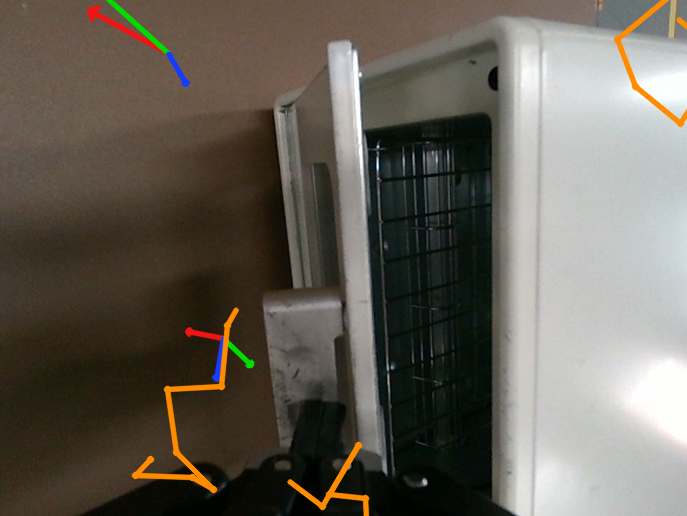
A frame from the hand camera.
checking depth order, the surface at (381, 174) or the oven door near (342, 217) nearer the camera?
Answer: oven door near (342, 217)
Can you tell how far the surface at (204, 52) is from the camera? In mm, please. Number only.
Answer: 284
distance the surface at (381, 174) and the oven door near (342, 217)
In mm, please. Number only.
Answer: 192
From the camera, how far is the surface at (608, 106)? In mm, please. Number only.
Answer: 160
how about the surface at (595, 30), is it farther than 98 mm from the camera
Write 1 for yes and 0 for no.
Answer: 1
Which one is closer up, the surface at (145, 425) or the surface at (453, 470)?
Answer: surface at (145, 425)
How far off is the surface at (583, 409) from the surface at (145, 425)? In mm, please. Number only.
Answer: 256
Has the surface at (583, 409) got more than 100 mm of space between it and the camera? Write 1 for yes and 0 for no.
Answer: 1
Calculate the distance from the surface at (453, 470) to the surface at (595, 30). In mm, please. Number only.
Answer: 361
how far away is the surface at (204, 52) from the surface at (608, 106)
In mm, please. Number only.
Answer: 231
